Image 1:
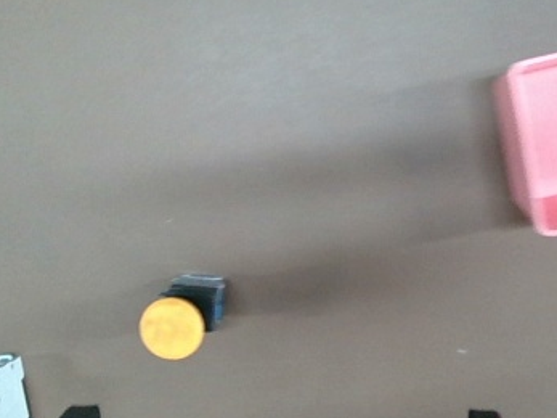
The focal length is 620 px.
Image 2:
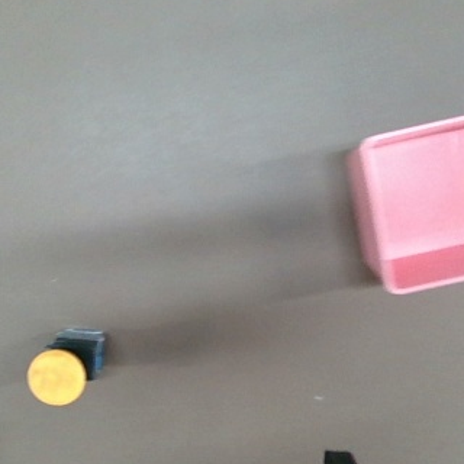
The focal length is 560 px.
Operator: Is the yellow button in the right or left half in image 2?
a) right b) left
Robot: b) left
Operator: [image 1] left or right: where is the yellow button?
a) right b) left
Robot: b) left
